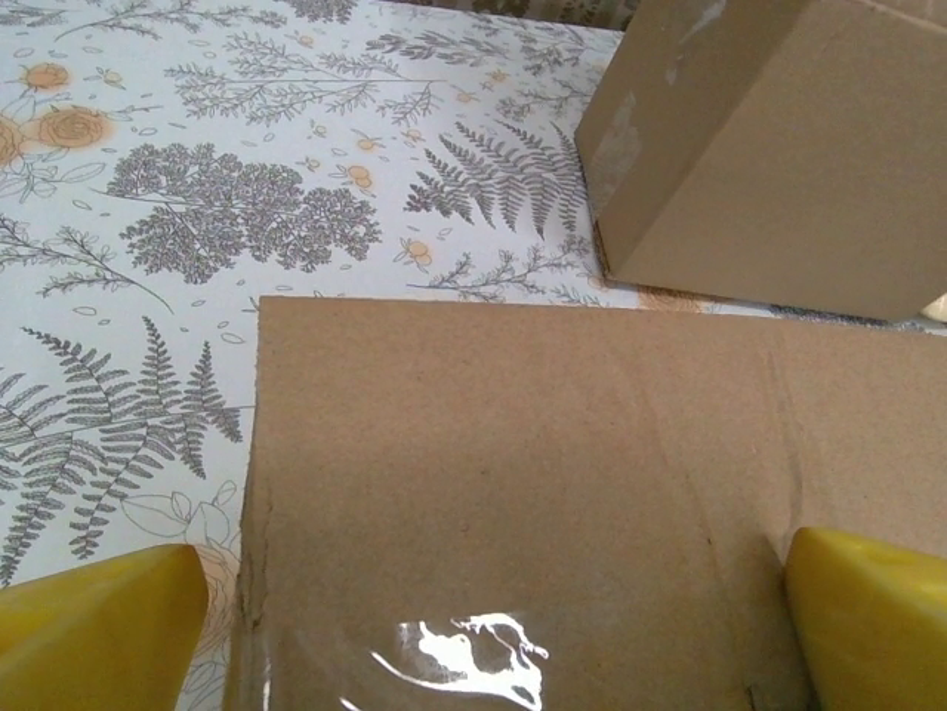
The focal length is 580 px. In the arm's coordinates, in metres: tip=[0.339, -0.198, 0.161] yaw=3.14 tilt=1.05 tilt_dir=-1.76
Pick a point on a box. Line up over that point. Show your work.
Box: pixel (761, 139)
Where the gripper would land: (489, 567)
Error right in the picture ~ 0.138 m
Error up in the picture ~ 0.194 m
Picture right, in the arm's axes = (cos(yaw), sin(yaw)) = (cos(3.14), sin(3.14)) = (-1.000, 0.002)
Picture up, in the arm's axes = (-sin(yaw), cos(yaw)) = (-0.002, -1.000)
Move = error right * picture right + error up * picture up = 0.138 * (-1.000, 0.002) + 0.194 * (-0.002, -1.000) = (-0.138, -0.194) m
Target = tip + move = (0.339, -0.198) + (-0.138, -0.194) = (0.201, -0.392) m
Distance to move = sqrt((-0.138)**2 + (-0.194)**2) = 0.238 m
Already lined up (within 0.02 m)? 0.238 >= 0.02, so no
